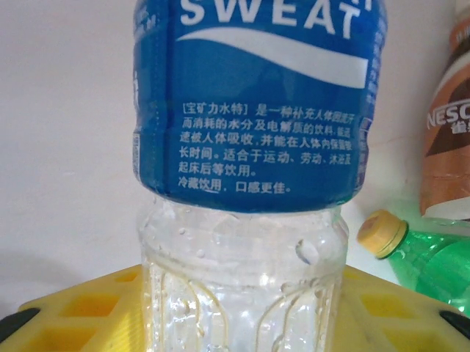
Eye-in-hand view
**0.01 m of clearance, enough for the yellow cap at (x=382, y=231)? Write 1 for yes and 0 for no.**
0

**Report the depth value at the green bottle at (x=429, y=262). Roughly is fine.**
18 cm

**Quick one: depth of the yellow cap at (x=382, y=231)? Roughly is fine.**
19 cm

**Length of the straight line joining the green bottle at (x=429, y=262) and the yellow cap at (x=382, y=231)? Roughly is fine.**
3 cm

